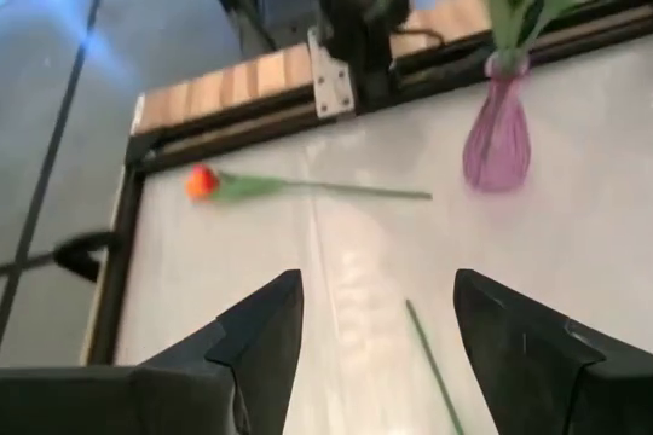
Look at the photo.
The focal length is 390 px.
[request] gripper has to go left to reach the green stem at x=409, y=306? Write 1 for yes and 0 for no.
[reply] 0
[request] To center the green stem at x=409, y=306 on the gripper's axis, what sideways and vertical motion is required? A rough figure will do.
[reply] The sideways and vertical offset from the gripper's axis to the green stem at x=409, y=306 is 6 centimetres right and 16 centimetres down.
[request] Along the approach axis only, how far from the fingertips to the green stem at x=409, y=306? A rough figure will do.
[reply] Only counting the approach direction, the green stem at x=409, y=306 is forward of the fingertip plane by 24 centimetres.
